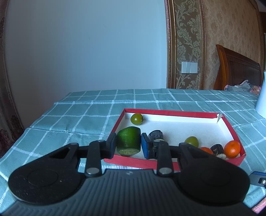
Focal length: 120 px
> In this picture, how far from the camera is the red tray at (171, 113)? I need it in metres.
0.36 m.
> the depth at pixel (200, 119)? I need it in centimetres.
About 34 cm from the camera.
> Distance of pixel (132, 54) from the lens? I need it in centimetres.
Its depth is about 80 cm.
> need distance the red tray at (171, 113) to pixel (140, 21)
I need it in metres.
Looks like 0.70 m.
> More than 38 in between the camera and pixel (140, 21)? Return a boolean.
False
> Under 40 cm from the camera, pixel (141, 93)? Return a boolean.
False
